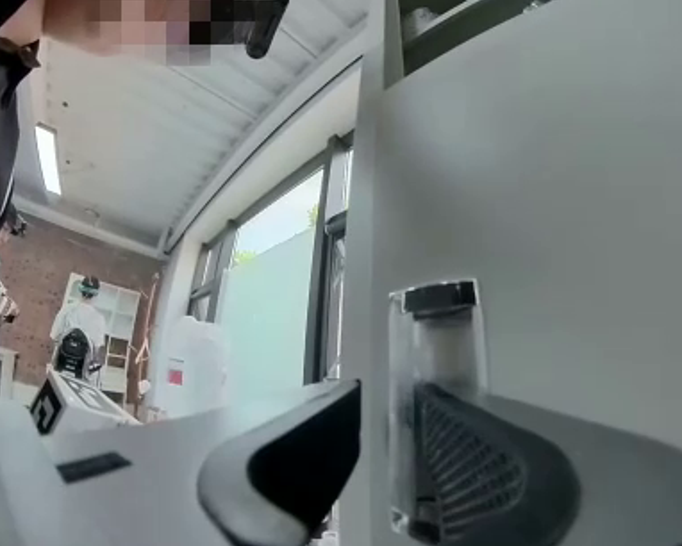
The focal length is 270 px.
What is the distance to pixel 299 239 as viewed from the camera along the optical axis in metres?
1.834

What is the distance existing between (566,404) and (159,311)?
13.941 ft

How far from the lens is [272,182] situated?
230.4 centimetres

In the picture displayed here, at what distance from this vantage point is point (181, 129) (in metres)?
2.066

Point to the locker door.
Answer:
(677,213)

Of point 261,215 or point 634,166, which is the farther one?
point 261,215

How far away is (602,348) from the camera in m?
0.057

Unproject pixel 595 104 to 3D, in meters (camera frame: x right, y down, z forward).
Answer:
(0.102, -0.071, 0.068)

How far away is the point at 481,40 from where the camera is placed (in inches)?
5.06

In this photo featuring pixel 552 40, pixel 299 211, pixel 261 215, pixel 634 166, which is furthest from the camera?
pixel 261 215

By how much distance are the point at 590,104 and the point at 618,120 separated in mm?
16

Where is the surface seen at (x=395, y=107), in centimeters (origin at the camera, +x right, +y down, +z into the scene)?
(3.5, -11.9, 17.1)

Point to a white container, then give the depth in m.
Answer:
(200,357), 1.066 m

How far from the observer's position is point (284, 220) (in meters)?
2.136

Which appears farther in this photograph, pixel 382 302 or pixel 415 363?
pixel 382 302

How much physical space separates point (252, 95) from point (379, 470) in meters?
2.268

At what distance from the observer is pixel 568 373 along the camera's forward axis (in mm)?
63

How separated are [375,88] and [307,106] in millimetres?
1654

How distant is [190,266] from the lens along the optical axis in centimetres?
344.4
